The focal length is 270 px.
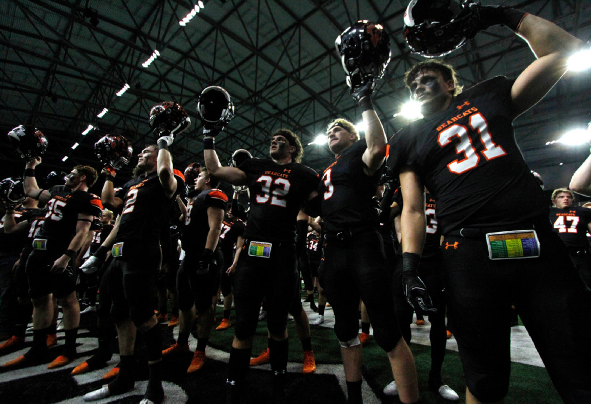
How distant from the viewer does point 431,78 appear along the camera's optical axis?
6.13ft

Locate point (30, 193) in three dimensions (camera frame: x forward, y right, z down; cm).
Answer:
(457, -447, -14)

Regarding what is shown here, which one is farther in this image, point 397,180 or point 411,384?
point 397,180

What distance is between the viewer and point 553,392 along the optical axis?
2.46 meters

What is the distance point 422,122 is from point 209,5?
35.2 ft

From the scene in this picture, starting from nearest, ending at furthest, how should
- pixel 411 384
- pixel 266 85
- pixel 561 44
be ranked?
1. pixel 561 44
2. pixel 411 384
3. pixel 266 85

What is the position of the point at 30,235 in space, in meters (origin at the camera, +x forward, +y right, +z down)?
(4.32, -4.22, 0.53)

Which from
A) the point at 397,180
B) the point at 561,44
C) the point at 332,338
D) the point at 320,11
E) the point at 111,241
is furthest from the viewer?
the point at 320,11

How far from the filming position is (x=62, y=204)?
12.6 ft

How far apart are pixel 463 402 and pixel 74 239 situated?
4750 mm

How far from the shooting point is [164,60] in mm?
11586

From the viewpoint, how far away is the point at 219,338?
4.28 metres

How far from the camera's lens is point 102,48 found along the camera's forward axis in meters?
10.2

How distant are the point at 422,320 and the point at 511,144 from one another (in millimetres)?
4751

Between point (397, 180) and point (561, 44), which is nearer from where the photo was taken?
point (561, 44)

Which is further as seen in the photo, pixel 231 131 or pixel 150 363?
pixel 231 131

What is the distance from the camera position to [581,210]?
4816mm

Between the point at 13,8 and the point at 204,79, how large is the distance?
21.4 ft

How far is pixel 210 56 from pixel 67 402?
1275 centimetres

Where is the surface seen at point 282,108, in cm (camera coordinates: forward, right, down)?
(1561, -74, -537)

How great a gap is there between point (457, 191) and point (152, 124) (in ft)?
10.4

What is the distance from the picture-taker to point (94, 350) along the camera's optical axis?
3.76m

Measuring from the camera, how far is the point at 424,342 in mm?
3957
